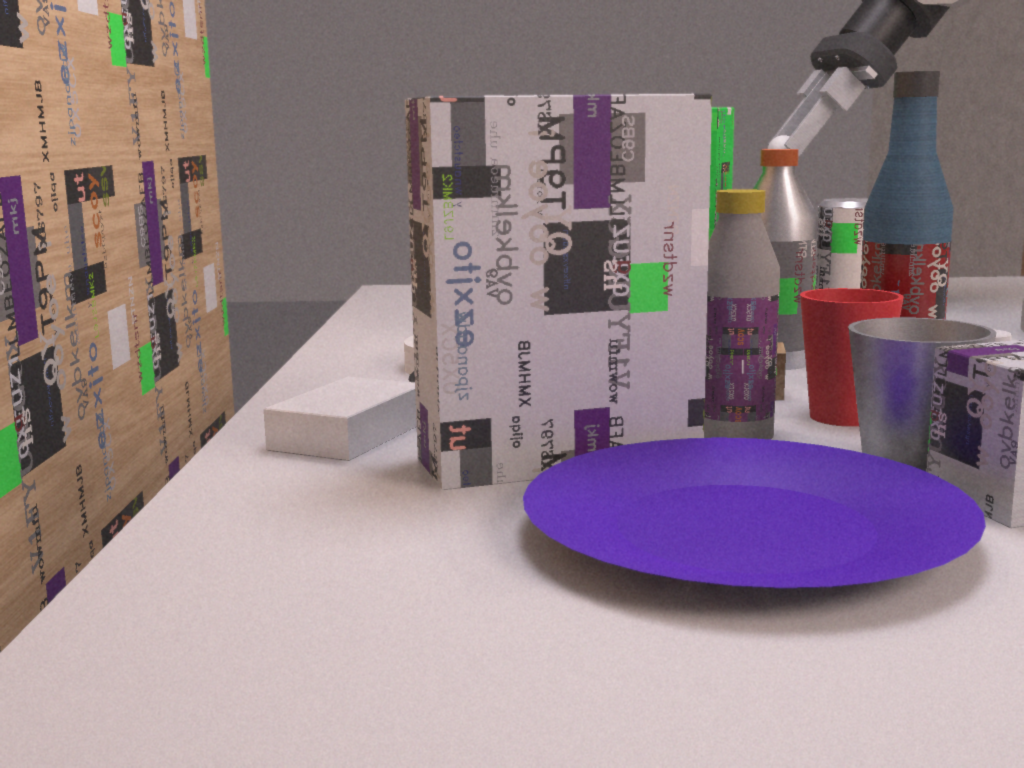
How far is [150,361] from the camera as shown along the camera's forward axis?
1.174m

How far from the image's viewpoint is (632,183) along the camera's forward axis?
635 mm

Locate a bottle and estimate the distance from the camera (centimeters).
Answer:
(741, 320), 70.3 centimeters

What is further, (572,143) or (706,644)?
(572,143)

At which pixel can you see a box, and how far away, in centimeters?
[555,277], 63.4 centimeters

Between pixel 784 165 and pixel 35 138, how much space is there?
0.598m

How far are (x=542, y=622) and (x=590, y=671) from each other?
0.047 meters

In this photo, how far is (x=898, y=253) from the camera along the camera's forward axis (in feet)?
2.591

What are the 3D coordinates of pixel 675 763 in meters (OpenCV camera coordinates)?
(0.053, 0.122, 0.367)

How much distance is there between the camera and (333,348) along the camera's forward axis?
1050mm

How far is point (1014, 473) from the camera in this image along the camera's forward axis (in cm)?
56.2

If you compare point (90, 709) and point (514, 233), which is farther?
point (514, 233)

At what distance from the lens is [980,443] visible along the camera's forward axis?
23.01 inches

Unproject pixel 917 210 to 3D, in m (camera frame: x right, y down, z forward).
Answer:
(0.278, -0.119, 0.780)

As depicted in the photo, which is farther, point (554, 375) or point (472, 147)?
point (554, 375)

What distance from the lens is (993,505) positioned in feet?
1.899

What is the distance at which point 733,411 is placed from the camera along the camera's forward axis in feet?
2.353

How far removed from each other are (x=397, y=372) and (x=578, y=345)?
32.7cm

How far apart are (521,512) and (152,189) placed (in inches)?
29.42
